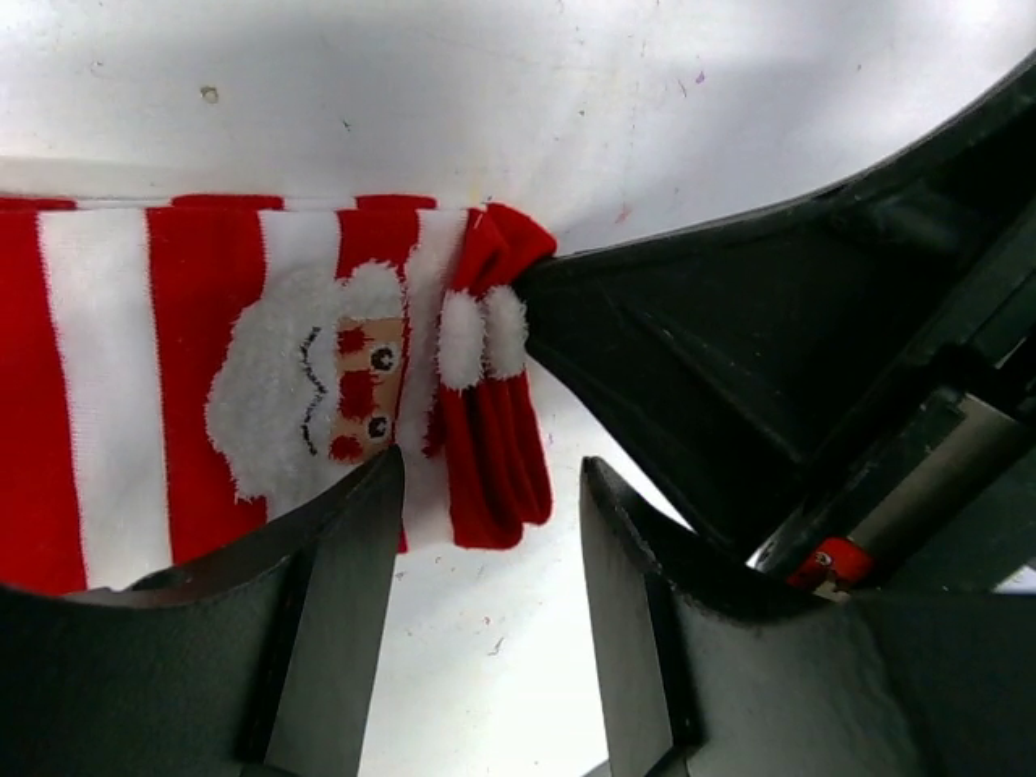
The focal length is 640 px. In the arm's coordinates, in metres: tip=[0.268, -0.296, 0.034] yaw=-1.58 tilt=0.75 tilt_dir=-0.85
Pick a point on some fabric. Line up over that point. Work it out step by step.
Fabric: pixel (214, 352)
Spot straight below the gripper: (483, 462)
Gap right in the picture ≈ -0.052 m
Gap up in the picture ≈ 0.036 m
Picture right, in the arm's axes = (cos(yaw), sin(yaw)) = (cos(-1.58), sin(-1.58)) = (-0.009, -1.000)
Picture up, in the arm's axes = (-sin(yaw), cos(yaw)) = (1.000, -0.009)
Move = gap right × picture right + gap up × picture up = -0.052 × (-0.009, -1.000) + 0.036 × (1.000, -0.009) = (0.036, 0.052) m
Target = tip + move = (0.268, -0.296) + (0.036, 0.052) = (0.304, -0.244) m
Distance to move = √(0.036² + 0.052²) = 0.063 m
Lined up to begin with (within 0.02 m)? 0.063 ≥ 0.02, so no
